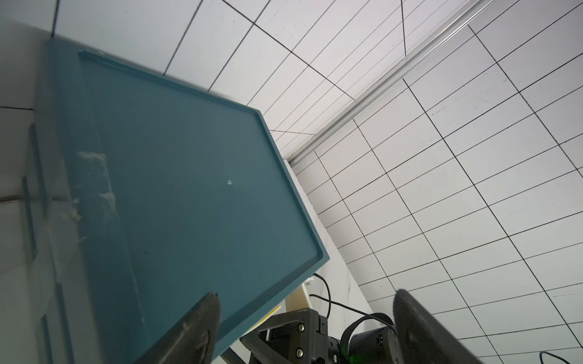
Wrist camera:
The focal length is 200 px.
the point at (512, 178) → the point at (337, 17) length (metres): 0.531
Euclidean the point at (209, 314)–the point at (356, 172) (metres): 0.610
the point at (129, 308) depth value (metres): 0.094
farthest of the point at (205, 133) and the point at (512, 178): point at (512, 178)
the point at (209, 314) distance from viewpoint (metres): 0.086
